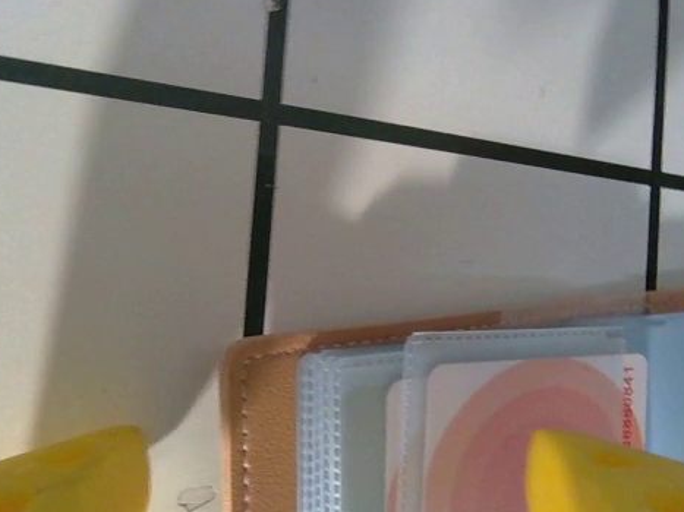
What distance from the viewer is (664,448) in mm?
141

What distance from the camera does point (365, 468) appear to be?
114 millimetres

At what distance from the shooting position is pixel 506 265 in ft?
0.42

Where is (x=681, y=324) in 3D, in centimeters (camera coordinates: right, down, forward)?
(8.4, 1.7, 14.4)

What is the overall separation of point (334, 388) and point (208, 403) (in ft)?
0.08

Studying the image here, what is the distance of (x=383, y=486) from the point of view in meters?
0.12

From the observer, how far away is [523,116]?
0.424 feet

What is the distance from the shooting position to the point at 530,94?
0.13 metres

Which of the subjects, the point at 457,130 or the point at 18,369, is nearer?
the point at 18,369

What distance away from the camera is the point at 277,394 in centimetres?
10.7

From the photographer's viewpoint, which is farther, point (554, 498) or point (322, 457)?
point (322, 457)

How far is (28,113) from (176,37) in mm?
28

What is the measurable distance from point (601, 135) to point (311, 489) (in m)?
0.10

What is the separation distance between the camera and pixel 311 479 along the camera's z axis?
110 mm

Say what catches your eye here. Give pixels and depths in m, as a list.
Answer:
- pink card (484, 449): 0.110 m

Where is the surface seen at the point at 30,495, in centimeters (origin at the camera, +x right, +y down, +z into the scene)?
(-3.8, 2.9, 7.0)

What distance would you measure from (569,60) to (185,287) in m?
0.10

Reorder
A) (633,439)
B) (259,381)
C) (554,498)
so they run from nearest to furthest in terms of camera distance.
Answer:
(554,498)
(259,381)
(633,439)
